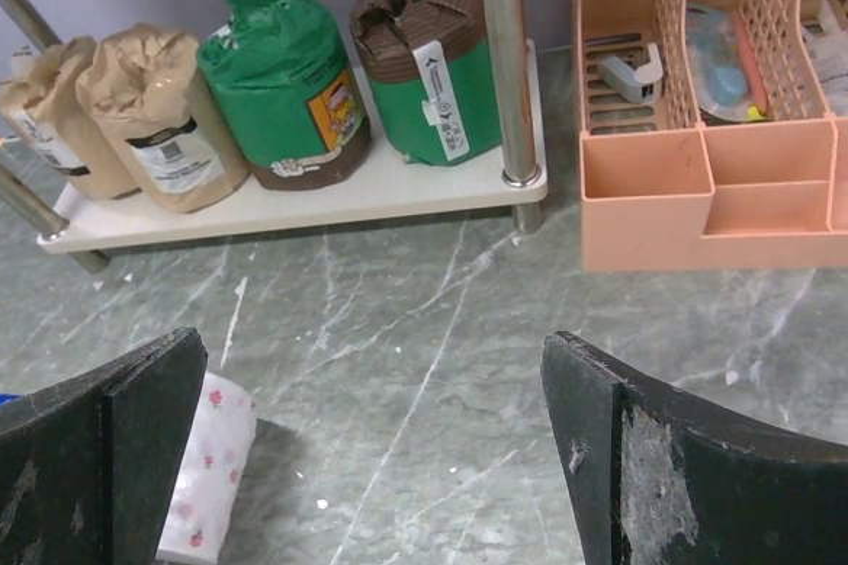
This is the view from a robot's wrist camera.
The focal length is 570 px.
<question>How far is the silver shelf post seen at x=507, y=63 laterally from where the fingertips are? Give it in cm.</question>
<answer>The lateral offset of the silver shelf post seen at x=507, y=63 from the gripper fingertips is 7.4 cm to the right.</answer>
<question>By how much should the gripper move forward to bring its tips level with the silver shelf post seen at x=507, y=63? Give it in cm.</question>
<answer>The silver shelf post seen at x=507, y=63 lies ahead of the gripper tips, along the gripper axis, by 25.1 cm.</answer>
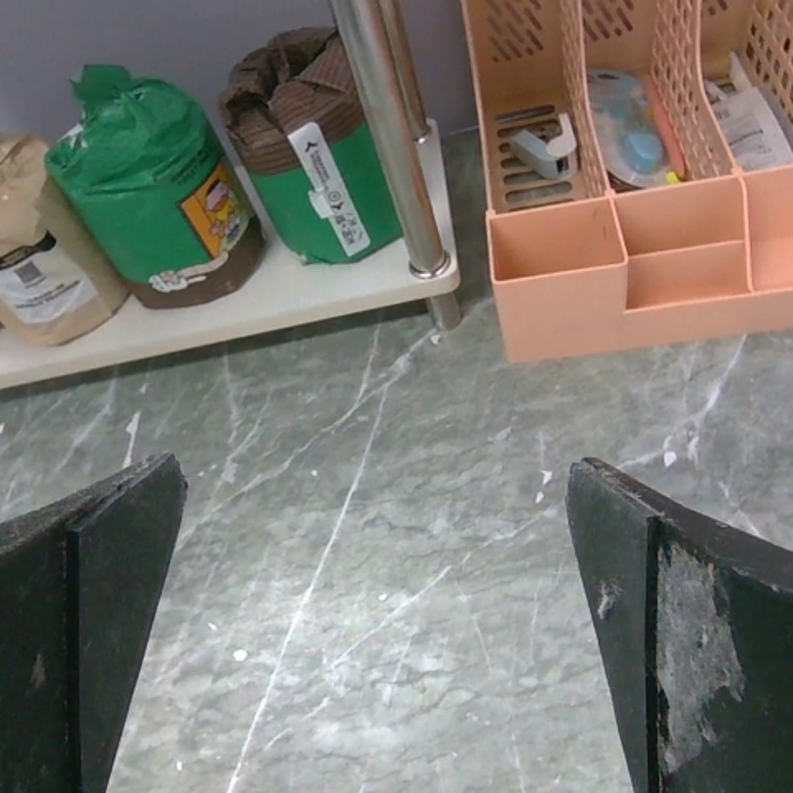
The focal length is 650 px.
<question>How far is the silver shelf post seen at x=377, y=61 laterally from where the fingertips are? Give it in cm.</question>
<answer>The lateral offset of the silver shelf post seen at x=377, y=61 from the gripper fingertips is 0.9 cm to the left.</answer>
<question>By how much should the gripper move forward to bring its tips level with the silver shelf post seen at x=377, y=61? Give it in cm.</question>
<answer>The silver shelf post seen at x=377, y=61 lies ahead of the gripper tips, along the gripper axis, by 26.2 cm.</answer>
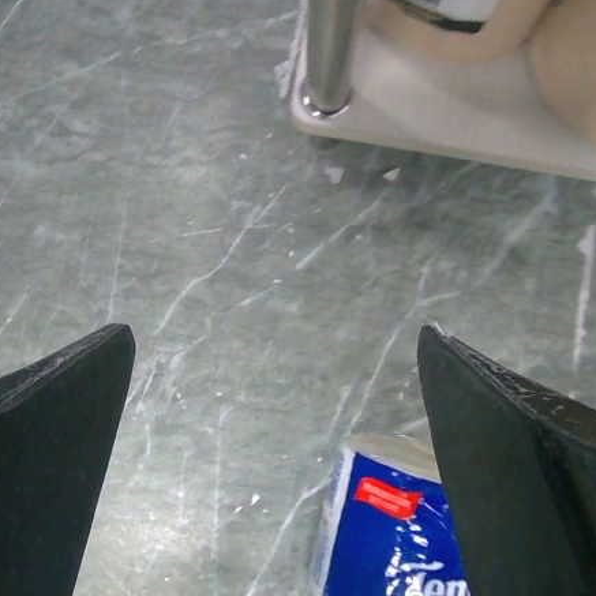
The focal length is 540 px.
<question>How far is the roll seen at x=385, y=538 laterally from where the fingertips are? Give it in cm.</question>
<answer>The lateral offset of the roll seen at x=385, y=538 from the gripper fingertips is 4.2 cm to the right.</answer>
